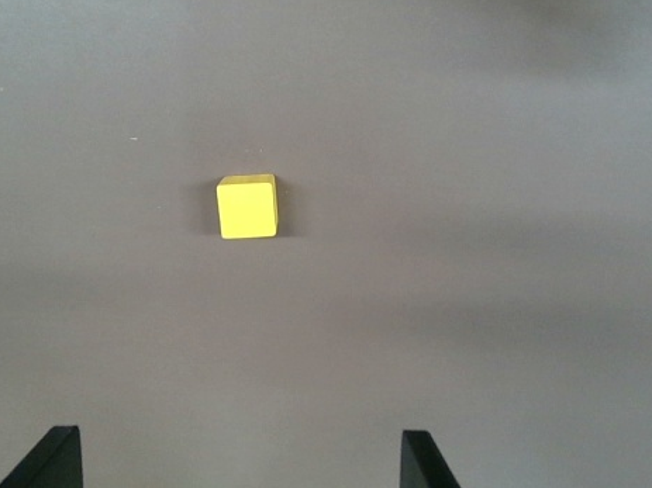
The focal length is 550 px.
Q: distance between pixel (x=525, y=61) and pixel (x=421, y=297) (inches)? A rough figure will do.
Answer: Roughly 9 inches
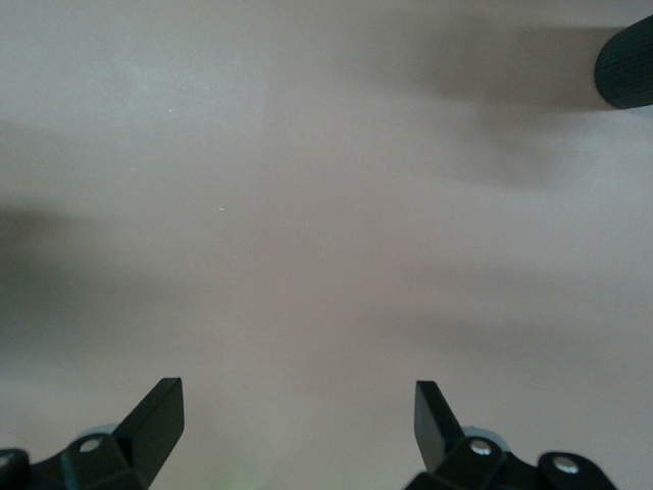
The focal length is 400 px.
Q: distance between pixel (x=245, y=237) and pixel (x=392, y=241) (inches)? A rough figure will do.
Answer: Roughly 8 inches
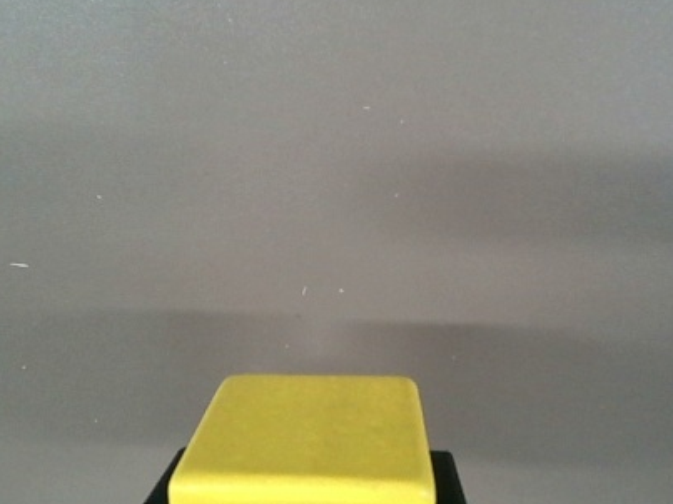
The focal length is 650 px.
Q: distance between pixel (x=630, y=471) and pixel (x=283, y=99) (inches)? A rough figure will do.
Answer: Roughly 8 inches
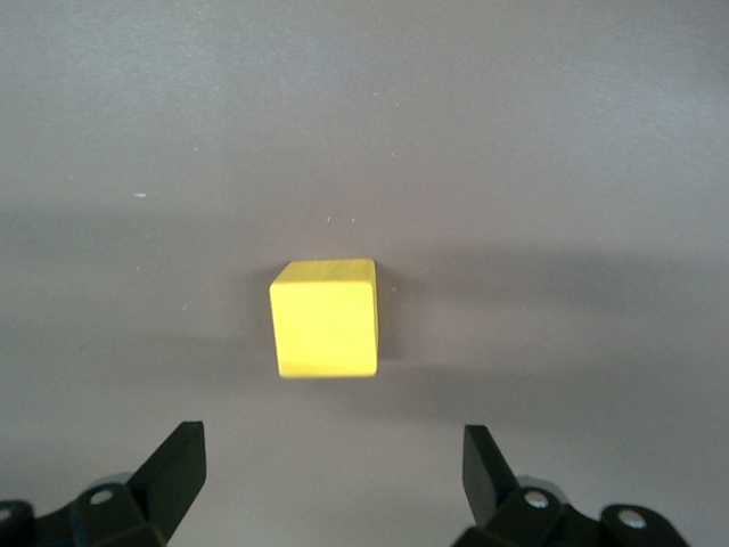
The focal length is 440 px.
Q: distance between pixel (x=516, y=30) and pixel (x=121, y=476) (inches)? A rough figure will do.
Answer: Roughly 14 inches
